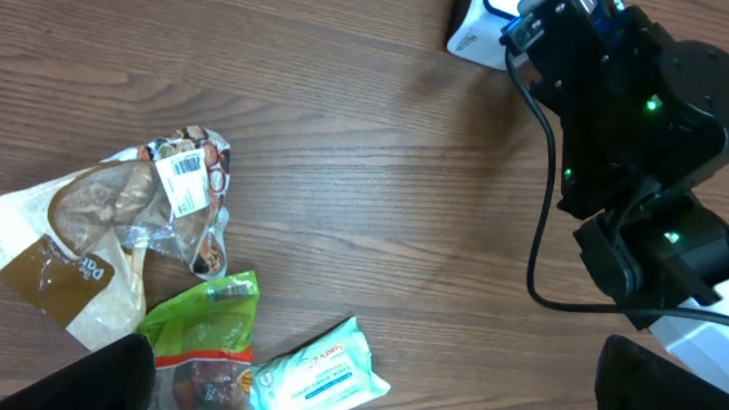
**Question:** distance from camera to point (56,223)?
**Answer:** Roughly 28.2 cm.

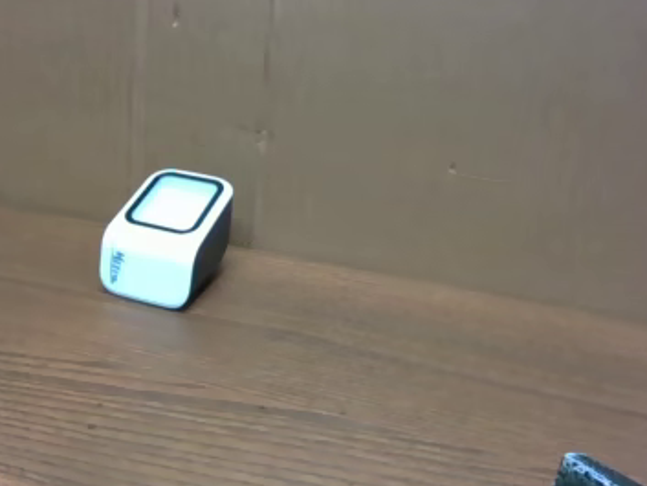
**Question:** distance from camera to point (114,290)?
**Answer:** Roughly 51.5 cm.

